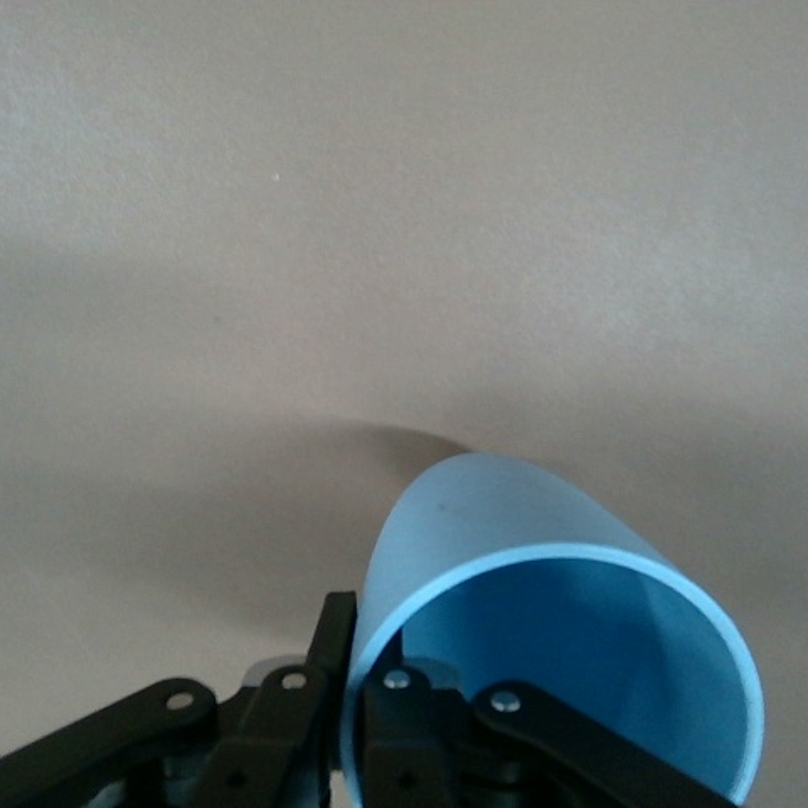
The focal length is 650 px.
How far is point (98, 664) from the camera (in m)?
0.228
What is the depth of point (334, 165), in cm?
20.6
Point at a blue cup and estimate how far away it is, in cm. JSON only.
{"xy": [537, 618], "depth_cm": 19.7}
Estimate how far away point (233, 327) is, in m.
0.212
